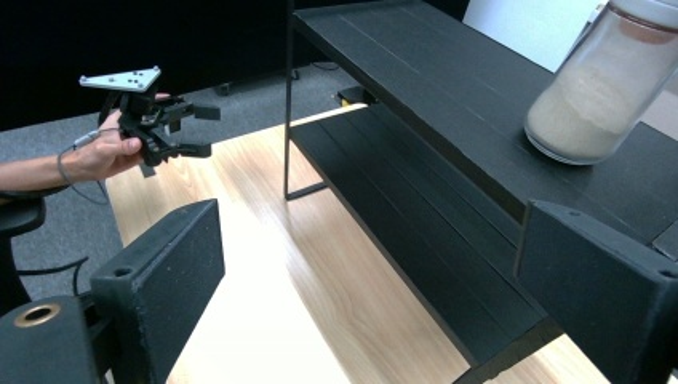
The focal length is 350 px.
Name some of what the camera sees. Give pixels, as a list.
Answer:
- jar (603, 88)
- rack (416, 55)

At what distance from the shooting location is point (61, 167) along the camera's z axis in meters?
0.545

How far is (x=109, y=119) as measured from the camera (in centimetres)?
57.8

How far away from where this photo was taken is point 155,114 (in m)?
0.589

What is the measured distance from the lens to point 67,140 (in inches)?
72.95

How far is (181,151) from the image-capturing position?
579mm

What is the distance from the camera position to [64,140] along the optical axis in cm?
185.0

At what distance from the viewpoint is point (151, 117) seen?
58.4cm
